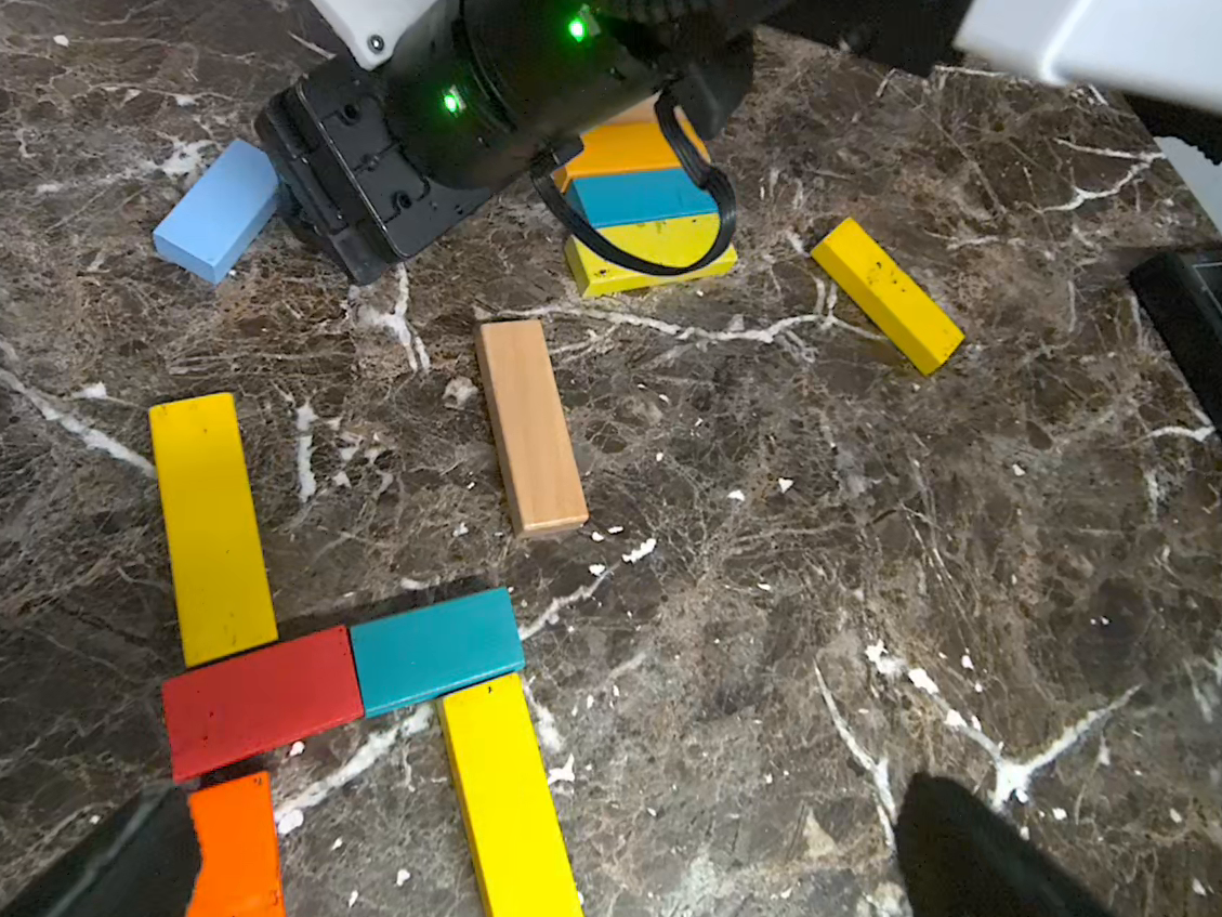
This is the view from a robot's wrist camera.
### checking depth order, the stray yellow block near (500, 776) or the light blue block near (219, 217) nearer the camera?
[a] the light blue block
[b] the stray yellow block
b

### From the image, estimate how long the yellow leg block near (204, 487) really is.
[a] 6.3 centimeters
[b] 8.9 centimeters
b

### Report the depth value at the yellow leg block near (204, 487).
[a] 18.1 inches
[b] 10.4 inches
b

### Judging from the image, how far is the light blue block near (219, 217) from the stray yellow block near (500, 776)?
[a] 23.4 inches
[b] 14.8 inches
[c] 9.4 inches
c

